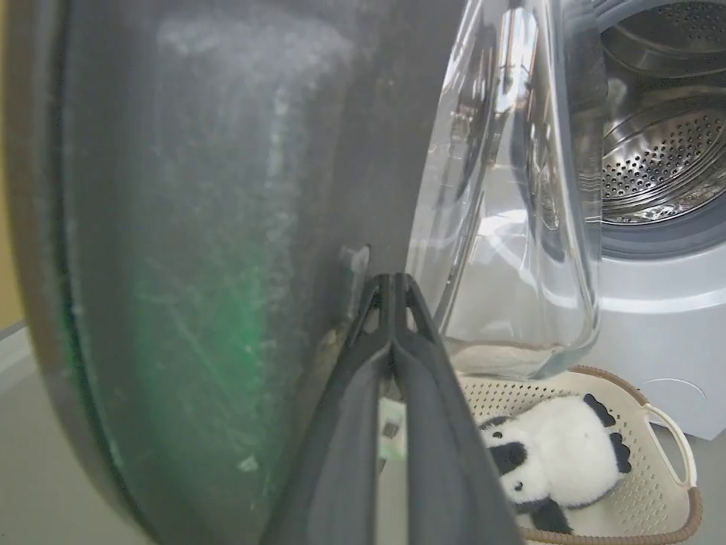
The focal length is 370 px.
Seen from the camera, the surface at 603,521 lies at a depth of 18.1 inches.
The distance from the camera to the surface at 685,233 is 17.3 inches.
The estimated distance from the surface at 603,521 to the surface at 725,115 is 21.3 inches.
Checking the surface at 26,512 against the surface at 725,115, the one with less depth is the surface at 725,115.
The 3D distance between the surface at 717,524 and the surface at 26,512 comes to 38.6 inches.
